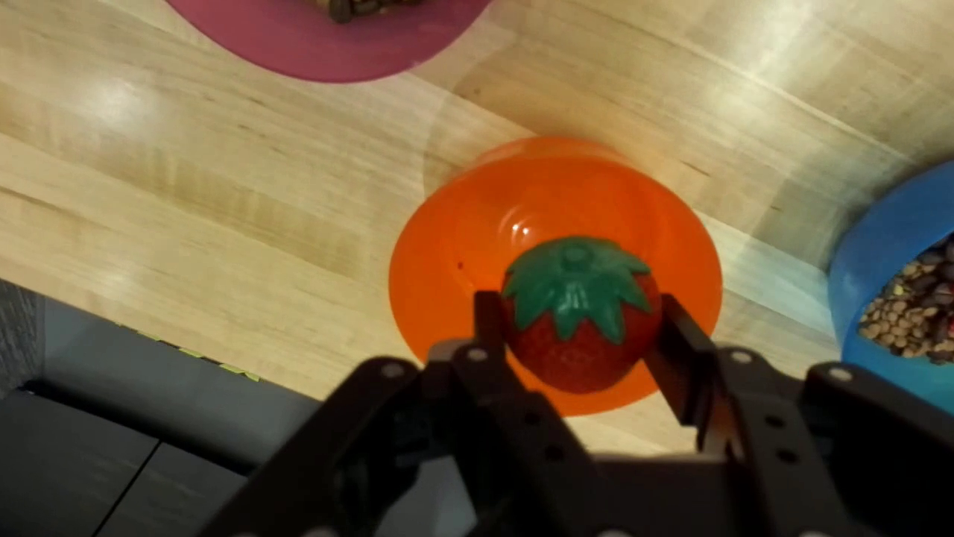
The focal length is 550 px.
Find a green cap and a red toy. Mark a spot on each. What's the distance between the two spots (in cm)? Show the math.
Green cap: at (576, 277), depth: about 13.9 cm
Red toy: at (582, 323), depth: about 13.6 cm
Offset across the image: about 1.2 cm
Depth offset = 13.9 - 13.6 = 0.3 cm
Straight-line distance = sqrt(offset across the image^2 + depth offset^2) = sqrt(1.2^2 + 0.3^2) = 1.2 cm
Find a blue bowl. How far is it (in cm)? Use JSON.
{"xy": [850, 299], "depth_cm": 19.5}
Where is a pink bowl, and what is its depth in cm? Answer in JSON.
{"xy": [388, 57], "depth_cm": 17.4}
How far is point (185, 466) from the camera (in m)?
1.937
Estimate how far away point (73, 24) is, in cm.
21.9
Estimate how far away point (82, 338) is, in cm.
174.3
